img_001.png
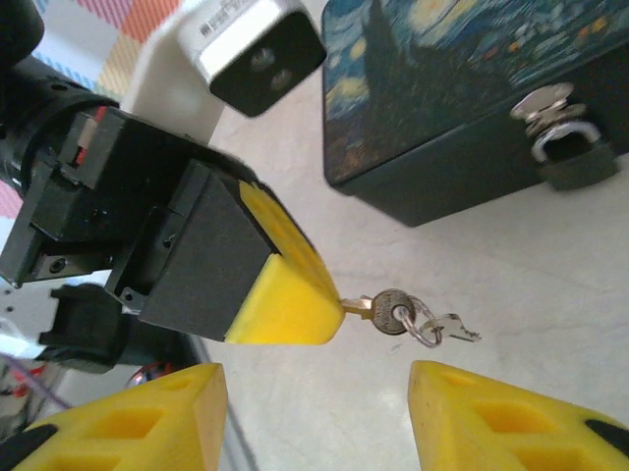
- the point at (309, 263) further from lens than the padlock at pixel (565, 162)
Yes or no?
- no
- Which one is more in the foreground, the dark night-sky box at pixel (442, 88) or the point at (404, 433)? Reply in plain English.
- The closer one is the dark night-sky box at pixel (442, 88).
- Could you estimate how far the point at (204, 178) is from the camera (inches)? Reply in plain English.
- Around 5.2 in.
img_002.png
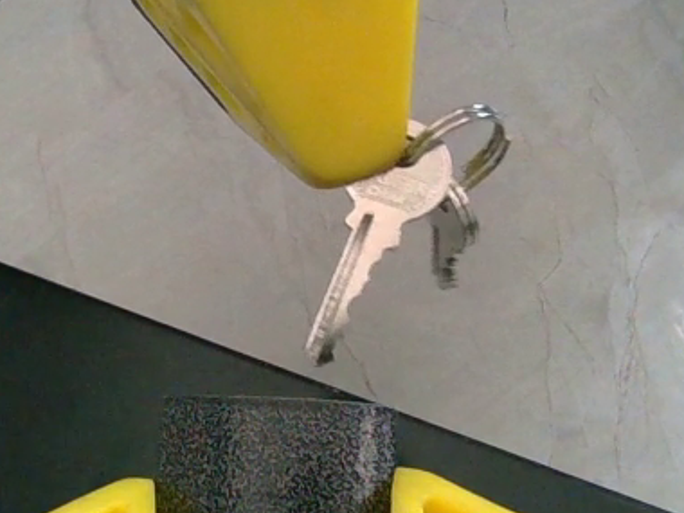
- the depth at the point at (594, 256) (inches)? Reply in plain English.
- Around 12.4 in.
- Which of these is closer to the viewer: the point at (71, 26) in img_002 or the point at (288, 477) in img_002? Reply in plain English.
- Should be the point at (288, 477) in img_002.
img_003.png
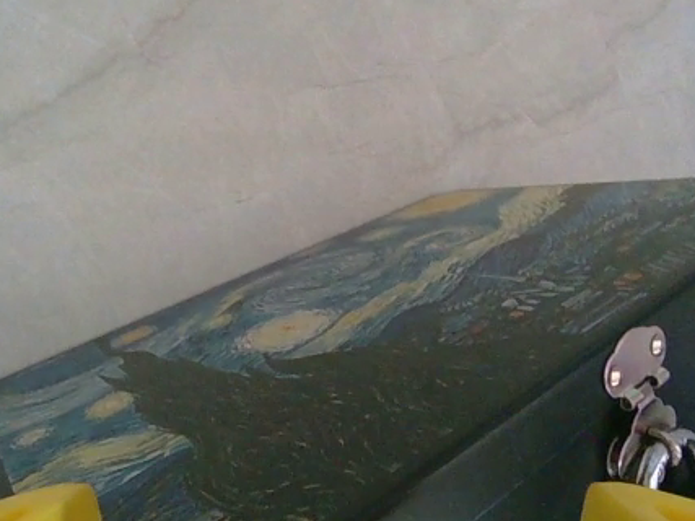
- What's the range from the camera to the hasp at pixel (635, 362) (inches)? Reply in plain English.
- I'd estimate 5.3 in.
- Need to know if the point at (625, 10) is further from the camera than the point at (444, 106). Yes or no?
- yes
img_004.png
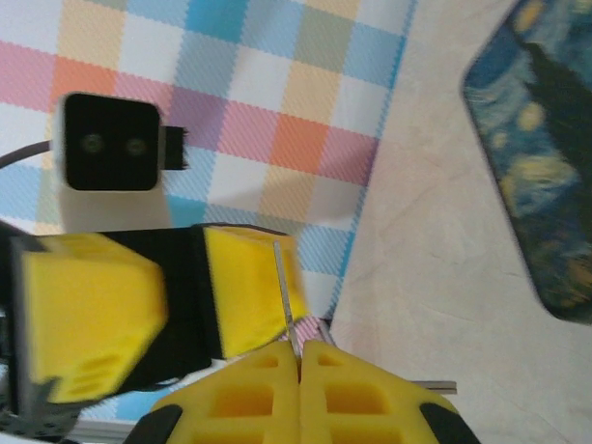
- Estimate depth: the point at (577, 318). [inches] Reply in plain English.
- Close to 5.9 in.
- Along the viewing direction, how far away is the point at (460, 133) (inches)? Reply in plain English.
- Roughly 15.7 in.
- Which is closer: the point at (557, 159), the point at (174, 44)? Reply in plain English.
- Pretty sure it's the point at (557, 159).
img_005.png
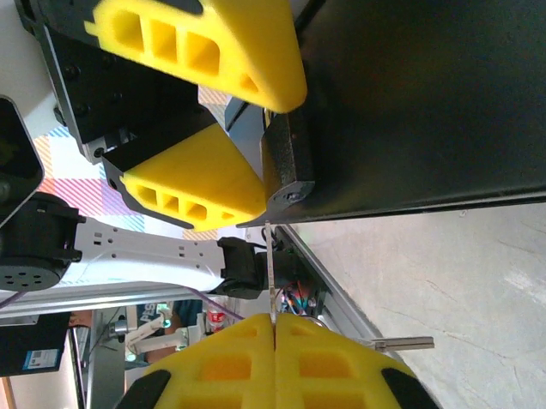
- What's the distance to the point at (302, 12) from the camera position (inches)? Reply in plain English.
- Maybe 4.5 in.
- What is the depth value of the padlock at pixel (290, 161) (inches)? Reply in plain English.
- Around 4.4 in.
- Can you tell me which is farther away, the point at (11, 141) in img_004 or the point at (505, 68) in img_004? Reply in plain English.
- The more distant is the point at (11, 141) in img_004.
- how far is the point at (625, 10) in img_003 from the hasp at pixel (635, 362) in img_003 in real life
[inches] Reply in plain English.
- About 14.9 in.
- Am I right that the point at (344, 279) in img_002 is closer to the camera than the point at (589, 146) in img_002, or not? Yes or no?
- yes
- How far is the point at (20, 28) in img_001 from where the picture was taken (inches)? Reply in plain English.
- Looks like 5.5 in.
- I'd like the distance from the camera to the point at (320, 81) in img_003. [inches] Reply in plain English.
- Close to 11.9 in.
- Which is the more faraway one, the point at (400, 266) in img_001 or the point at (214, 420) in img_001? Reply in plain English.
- The point at (400, 266) in img_001 is the more distant one.
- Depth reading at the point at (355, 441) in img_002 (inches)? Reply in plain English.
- 3.5 in or so.
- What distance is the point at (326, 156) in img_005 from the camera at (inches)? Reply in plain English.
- It's roughly 4.3 in from the lens.
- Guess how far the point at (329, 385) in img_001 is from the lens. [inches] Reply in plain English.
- Roughly 11.8 in from the viewpoint.
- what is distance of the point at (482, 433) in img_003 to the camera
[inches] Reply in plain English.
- Maybe 4.3 in.
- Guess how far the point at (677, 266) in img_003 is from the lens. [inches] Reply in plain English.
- Close to 6.2 in.
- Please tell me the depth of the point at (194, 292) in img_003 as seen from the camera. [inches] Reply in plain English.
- Roughly 10.6 in from the viewpoint.
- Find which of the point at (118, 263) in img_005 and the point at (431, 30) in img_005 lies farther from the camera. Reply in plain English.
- The point at (118, 263) in img_005 is farther.
